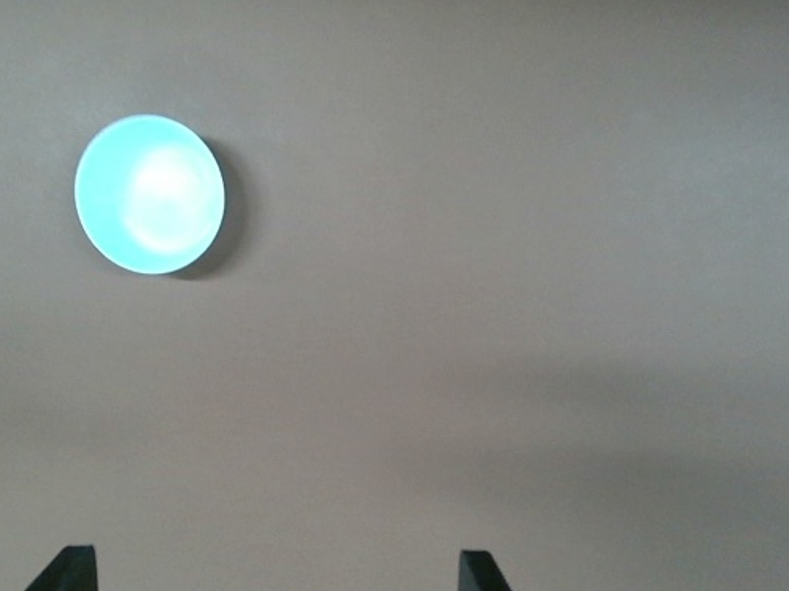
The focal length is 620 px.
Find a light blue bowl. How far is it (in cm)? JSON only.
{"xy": [150, 193], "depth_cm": 51.5}
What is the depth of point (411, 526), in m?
0.544
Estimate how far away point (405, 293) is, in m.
0.511
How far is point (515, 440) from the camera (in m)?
0.522
